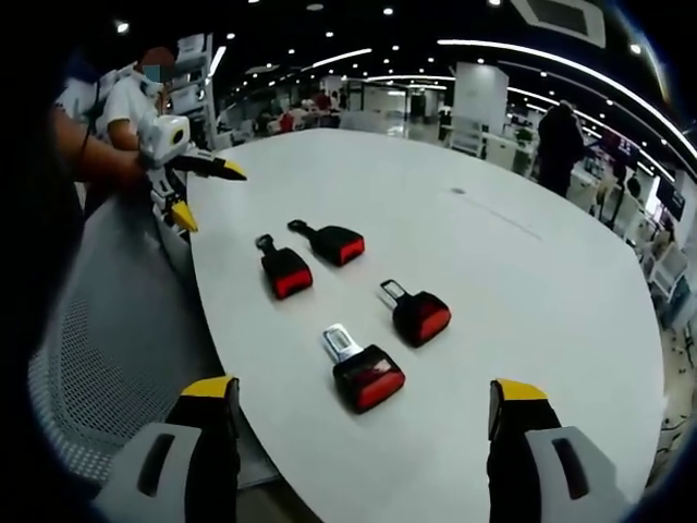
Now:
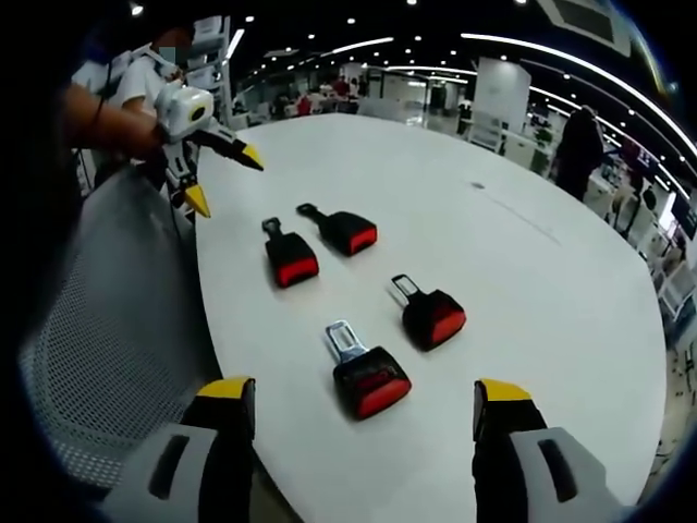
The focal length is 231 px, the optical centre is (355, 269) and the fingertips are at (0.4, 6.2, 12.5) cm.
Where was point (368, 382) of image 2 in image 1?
[365, 377]
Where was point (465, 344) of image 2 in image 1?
[453, 339]
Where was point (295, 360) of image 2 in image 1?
[296, 363]
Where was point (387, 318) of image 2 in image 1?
[378, 320]
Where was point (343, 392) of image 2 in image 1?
[343, 389]
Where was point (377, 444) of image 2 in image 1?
[377, 435]
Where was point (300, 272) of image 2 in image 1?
[295, 284]
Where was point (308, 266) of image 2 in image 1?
[303, 278]
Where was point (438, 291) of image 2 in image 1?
[423, 292]
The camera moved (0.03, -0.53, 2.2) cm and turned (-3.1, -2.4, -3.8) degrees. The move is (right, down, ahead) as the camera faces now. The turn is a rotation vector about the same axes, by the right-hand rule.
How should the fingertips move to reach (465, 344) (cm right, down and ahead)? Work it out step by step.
In image 1: (453, 339)
Lens distortion: too large to triangulate
Depth by eye: about 21.3 cm
Right of the camera: about 11.5 cm
Down from the camera: about 7.9 cm
Offset = (right, down, depth) - fingertips = (11.5, 7.9, 21.3) - (0.4, 6.2, 12.5) = (11.1, 1.7, 8.8) cm
Would closing now pinch that exact spot? no
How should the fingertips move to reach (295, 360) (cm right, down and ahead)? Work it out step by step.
In image 1: (296, 363)
Lens distortion: too large to triangulate
Depth by eye: about 20.2 cm
Right of the camera: about -5.7 cm
Down from the camera: about 8.6 cm
Offset = (right, down, depth) - fingertips = (-5.7, 8.6, 20.2) - (0.4, 6.2, 12.5) = (-6.1, 2.4, 7.7) cm
Would closing now pinch that exact spot? no
